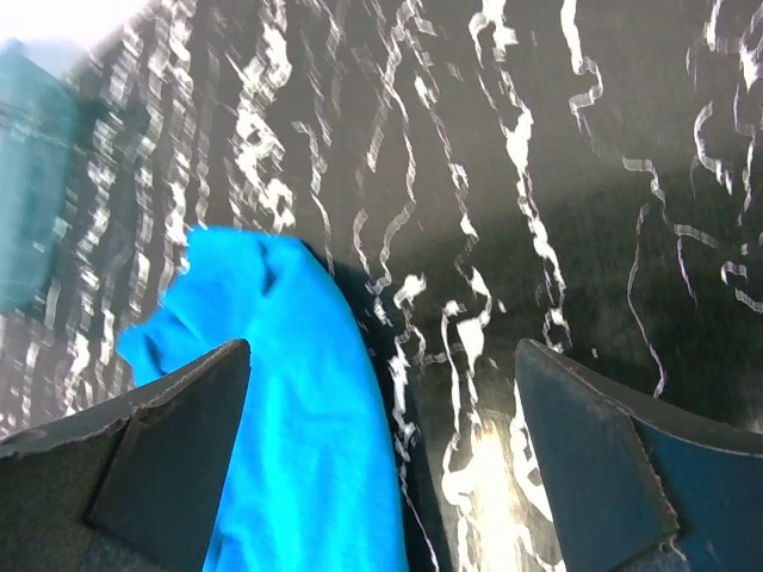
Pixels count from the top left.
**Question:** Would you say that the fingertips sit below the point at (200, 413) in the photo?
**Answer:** No.

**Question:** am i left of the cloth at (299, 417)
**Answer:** No.

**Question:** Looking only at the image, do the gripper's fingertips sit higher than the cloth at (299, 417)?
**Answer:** Yes.

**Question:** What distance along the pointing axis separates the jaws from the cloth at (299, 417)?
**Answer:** 3.1 cm.

